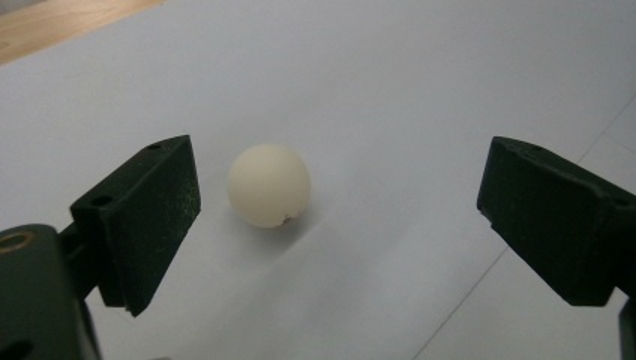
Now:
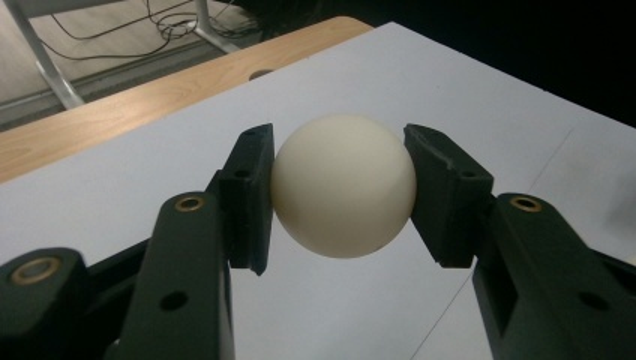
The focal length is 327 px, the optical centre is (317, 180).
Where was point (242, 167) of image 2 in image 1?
on the gripper
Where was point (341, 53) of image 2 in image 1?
out of view
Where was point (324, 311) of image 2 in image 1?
[353, 236]
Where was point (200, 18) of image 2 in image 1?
out of view
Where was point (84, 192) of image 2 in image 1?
[65, 90]
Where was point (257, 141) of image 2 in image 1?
on the gripper
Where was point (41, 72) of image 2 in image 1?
out of view
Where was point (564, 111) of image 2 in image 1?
out of view
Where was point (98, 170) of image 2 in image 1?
[81, 64]
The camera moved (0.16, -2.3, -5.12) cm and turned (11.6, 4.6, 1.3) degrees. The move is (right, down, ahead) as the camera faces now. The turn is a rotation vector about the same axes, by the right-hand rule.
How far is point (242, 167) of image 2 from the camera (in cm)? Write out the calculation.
In image 1: it moves with the camera, so can't triangulate
Estimated depth ≈ 8.6 cm
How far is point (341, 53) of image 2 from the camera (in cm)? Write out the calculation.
In image 1: out of view, so can't triangulate
Estimated depth ≈ 45.0 cm
